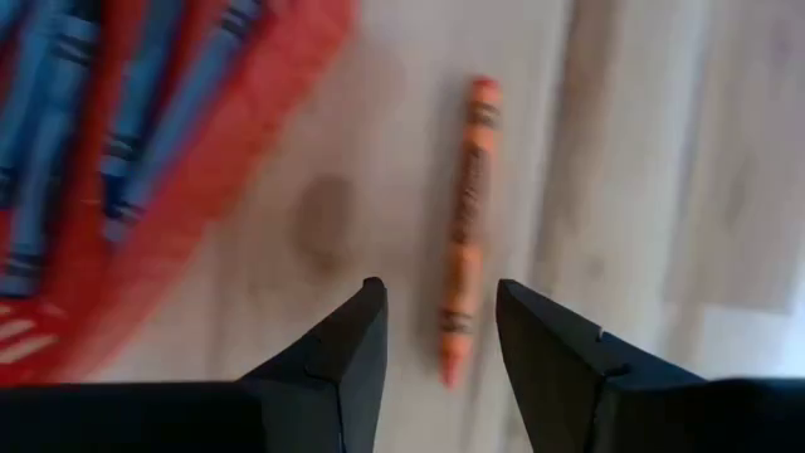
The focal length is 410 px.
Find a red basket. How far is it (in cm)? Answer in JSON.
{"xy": [66, 329], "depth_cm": 11.5}
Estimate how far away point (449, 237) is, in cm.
12.5
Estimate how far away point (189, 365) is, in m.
0.125
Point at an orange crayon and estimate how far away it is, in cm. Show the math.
Pixel: (466, 258)
Edges: (450, 387), (487, 79)
Apparent size = √((487 - 450)² + (387 - 79)²) = 310 px
Physical size ≈ 9.3 cm
Distance = focal length · physical size / apparent size = 410 · 9.3 / 310 = 12.3 cm
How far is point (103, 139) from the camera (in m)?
0.114
